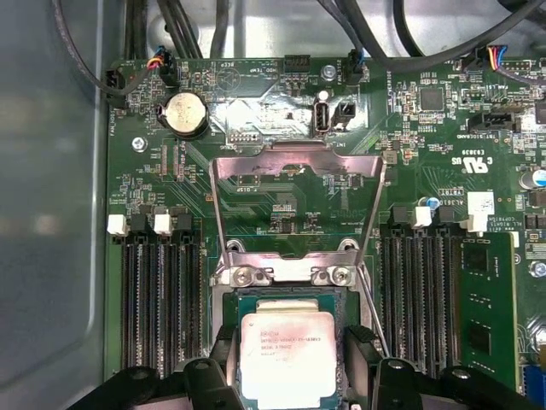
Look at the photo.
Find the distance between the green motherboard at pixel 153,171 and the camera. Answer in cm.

Approx. 17 cm.

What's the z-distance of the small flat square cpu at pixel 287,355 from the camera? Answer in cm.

Approx. 15 cm.

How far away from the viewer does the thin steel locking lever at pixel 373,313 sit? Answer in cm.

Approx. 16 cm.

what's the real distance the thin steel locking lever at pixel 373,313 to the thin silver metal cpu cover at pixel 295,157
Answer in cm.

Approx. 8 cm.

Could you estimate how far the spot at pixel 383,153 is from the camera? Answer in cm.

Approx. 17 cm.

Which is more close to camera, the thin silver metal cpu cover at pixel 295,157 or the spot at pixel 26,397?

The spot at pixel 26,397.

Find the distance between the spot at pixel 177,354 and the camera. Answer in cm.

Approx. 16 cm.

